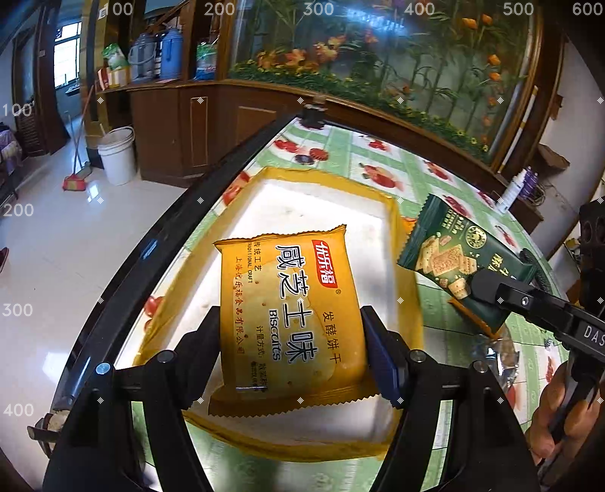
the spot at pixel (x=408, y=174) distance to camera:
47.1 cm
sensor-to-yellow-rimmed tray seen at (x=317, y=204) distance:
31.2 cm
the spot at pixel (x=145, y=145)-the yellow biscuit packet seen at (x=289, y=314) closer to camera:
the yellow biscuit packet seen at (x=289, y=314)
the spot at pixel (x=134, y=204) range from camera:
128.9 cm
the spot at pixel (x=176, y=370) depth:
6.6 cm
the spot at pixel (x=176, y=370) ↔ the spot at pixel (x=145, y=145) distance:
169.8 cm
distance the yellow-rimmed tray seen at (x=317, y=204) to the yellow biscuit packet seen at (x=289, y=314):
23.0 cm
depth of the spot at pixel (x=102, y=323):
14.4 cm
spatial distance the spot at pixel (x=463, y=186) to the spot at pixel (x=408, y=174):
24.5 cm
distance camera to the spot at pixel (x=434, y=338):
20.3 cm
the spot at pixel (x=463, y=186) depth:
53.4 cm
